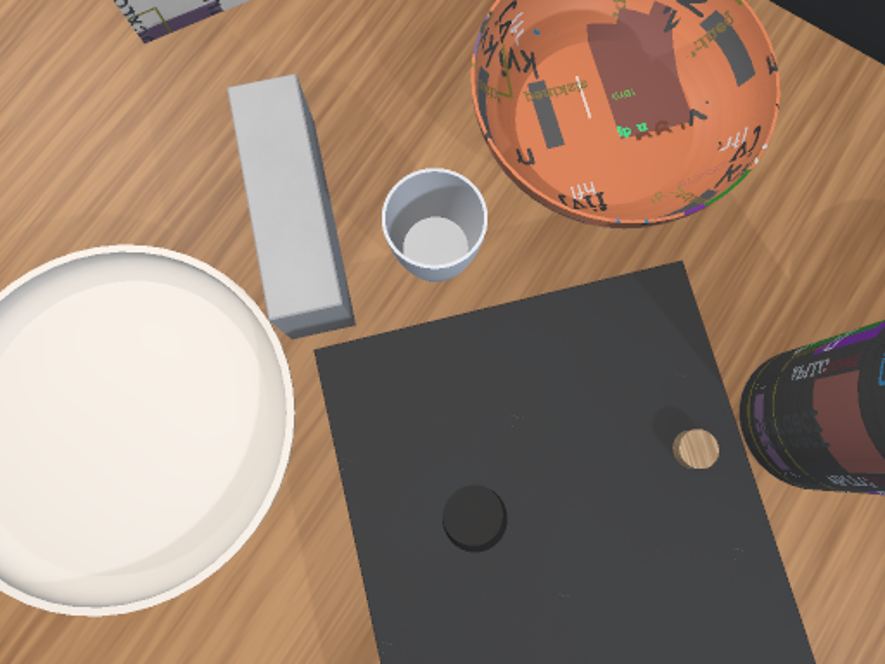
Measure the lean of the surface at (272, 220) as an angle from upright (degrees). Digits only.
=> 90
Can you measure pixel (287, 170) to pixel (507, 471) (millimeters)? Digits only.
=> 164
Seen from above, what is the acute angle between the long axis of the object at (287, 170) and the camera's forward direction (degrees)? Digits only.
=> 12
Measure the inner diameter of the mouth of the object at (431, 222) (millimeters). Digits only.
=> 43
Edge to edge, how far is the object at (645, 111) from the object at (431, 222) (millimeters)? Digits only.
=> 17
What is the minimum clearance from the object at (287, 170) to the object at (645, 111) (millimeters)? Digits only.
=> 76
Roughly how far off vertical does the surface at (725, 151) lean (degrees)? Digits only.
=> 37
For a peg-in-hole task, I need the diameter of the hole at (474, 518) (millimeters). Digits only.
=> 28
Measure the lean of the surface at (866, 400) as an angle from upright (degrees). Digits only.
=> 0
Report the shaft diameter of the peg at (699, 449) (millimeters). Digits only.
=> 17
